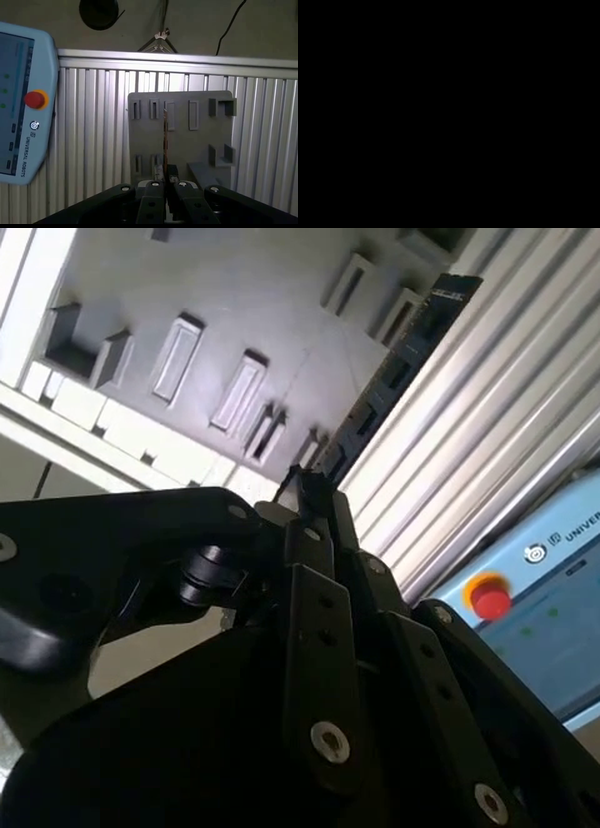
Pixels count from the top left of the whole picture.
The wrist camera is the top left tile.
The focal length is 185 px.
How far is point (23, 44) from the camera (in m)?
0.328
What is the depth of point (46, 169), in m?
0.382
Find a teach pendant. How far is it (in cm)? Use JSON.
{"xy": [19, 102], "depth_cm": 33.9}
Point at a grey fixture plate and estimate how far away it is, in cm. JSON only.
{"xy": [196, 140], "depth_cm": 37.0}
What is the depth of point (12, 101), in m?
0.339
